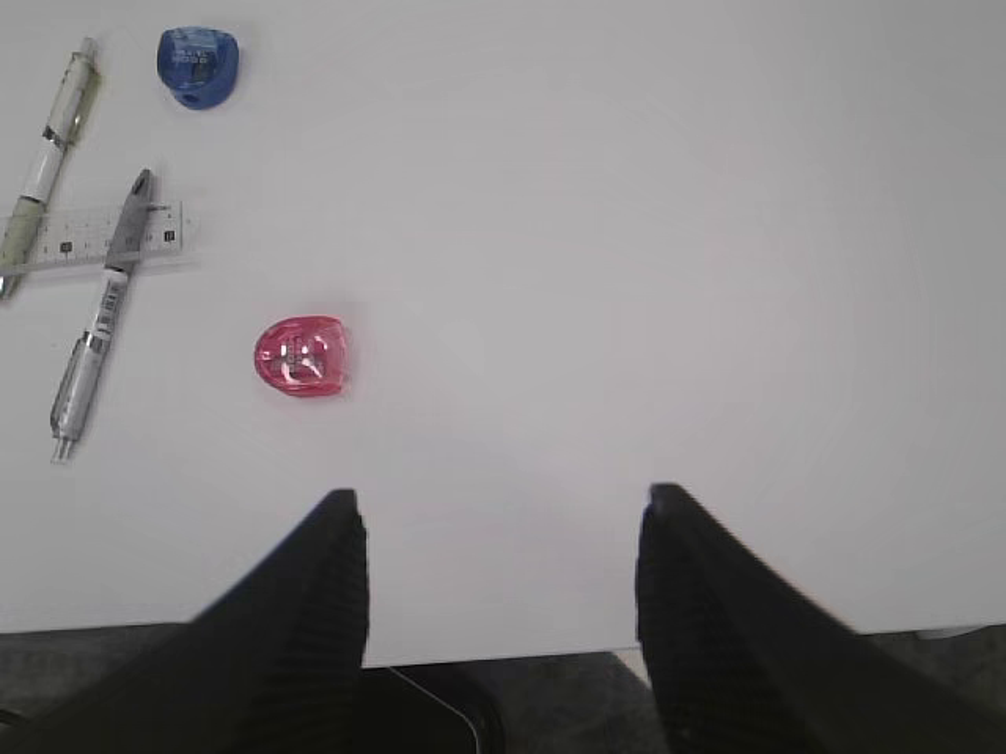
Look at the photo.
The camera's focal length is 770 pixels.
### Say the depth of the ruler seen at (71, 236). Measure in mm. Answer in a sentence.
Measured from the camera, the ruler seen at (71, 236) is 381 millimeters away.

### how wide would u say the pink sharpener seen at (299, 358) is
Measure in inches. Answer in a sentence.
From the image, the width of the pink sharpener seen at (299, 358) is estimated at 1.6 inches.

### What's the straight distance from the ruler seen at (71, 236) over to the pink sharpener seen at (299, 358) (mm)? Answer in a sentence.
From the ruler seen at (71, 236) to the pink sharpener seen at (299, 358) it is 132 millimeters.

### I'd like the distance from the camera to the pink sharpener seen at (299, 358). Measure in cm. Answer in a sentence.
The distance from the camera to the pink sharpener seen at (299, 358) is 36.0 centimeters.

